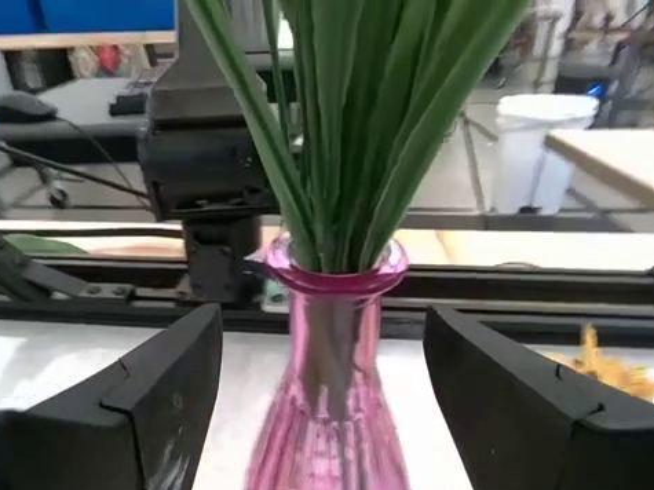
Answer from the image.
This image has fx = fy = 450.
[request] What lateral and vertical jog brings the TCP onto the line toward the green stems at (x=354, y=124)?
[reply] Right 0.3 inches; up 1.8 inches.
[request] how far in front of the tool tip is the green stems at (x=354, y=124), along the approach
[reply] About 0.6 inches.
